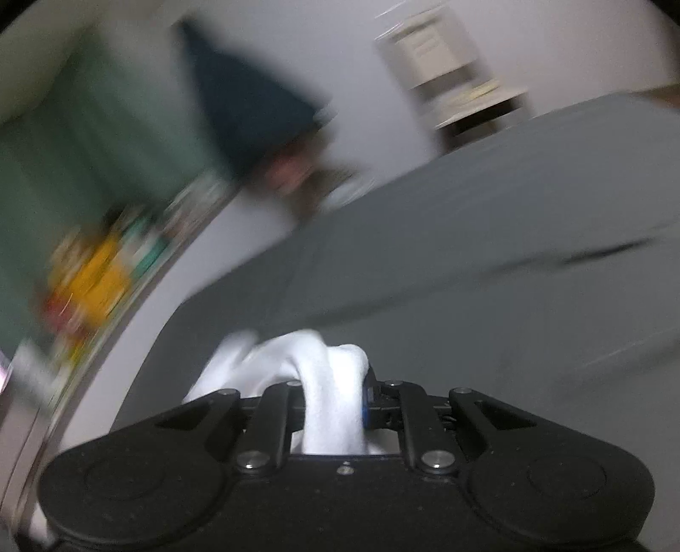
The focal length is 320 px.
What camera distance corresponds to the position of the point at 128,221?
1267 mm

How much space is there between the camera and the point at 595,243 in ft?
0.85

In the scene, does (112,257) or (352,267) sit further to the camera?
(112,257)

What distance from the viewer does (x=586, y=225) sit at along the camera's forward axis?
281mm

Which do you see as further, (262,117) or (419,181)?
(262,117)

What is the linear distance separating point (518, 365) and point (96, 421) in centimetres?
94.8

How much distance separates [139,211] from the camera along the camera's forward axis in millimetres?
1359

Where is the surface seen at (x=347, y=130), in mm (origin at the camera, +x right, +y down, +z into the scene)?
(4, -957, 1645)

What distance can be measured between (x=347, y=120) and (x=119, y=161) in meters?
1.30

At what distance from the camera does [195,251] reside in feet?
3.82

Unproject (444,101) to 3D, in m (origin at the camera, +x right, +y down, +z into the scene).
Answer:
(0.532, -1.062, 1.426)

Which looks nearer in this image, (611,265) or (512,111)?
(611,265)

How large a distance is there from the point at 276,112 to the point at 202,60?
491mm

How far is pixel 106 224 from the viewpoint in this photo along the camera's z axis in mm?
1268

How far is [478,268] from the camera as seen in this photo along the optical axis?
337mm

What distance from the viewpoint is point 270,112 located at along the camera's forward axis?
49.36 inches

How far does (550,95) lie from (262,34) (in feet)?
5.52
